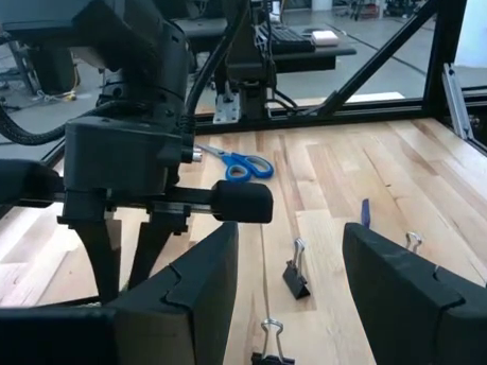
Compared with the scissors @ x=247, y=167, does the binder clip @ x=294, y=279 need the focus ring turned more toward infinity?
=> No.
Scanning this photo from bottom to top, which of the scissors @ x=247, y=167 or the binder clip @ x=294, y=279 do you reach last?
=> The scissors.
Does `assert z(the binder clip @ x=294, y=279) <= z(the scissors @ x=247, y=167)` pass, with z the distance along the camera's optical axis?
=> Yes.
